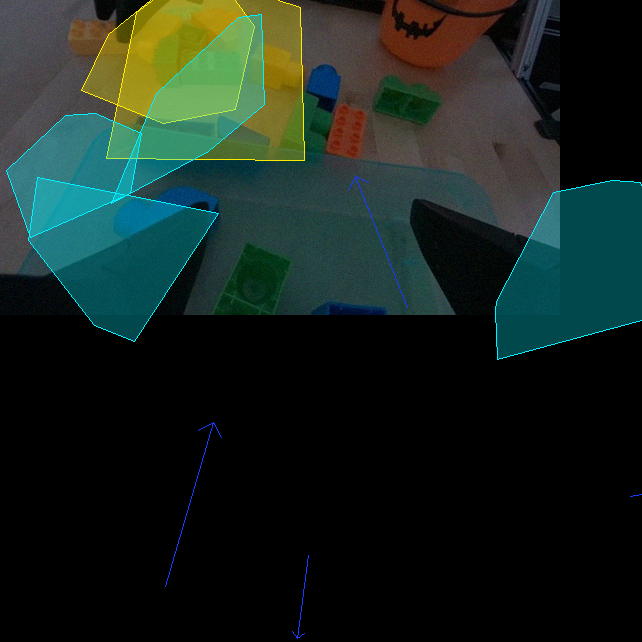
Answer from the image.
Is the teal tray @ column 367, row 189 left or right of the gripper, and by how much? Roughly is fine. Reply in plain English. Roughly 6 cm right for the teal tray @ column 367, row 189.
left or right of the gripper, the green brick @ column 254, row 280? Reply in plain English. It's left for the green brick @ column 254, row 280.
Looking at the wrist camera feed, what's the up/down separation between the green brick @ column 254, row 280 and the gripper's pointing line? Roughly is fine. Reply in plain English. Roughly 8 cm down.
